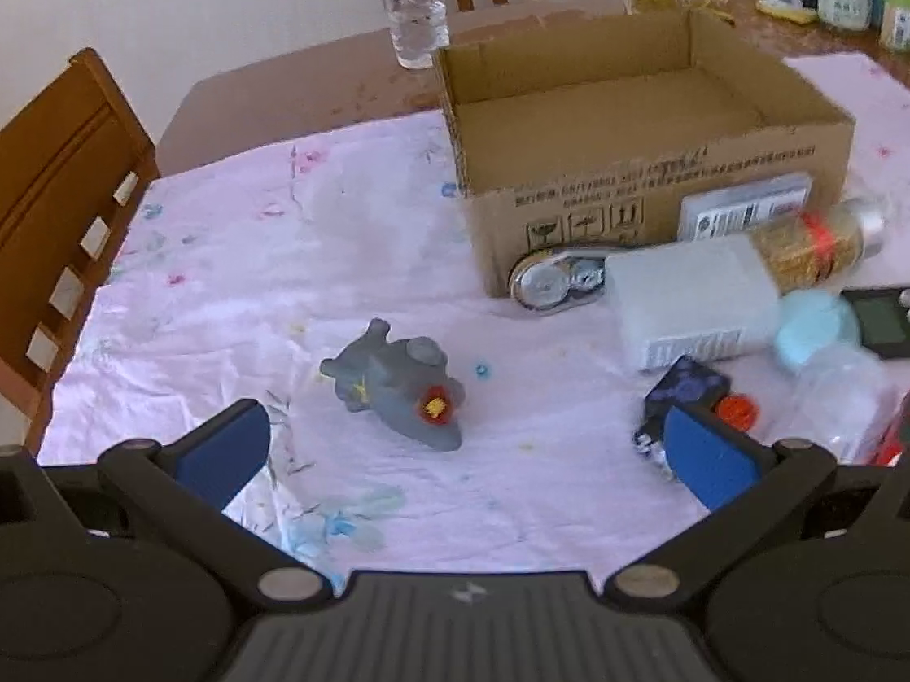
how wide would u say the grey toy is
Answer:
4.3 centimetres
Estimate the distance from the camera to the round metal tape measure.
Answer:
33.4 centimetres
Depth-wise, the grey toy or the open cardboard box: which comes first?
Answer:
the grey toy
